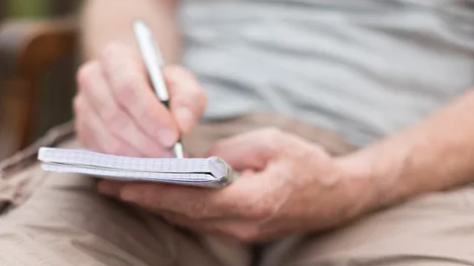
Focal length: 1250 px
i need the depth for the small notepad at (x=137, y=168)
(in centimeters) It's 87.9 cm away.
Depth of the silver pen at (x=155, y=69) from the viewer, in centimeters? Estimated at 100.4 cm.
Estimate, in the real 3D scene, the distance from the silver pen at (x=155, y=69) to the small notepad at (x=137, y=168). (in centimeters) roughly 14.7 cm
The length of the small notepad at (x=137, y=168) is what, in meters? 0.137 m or so.
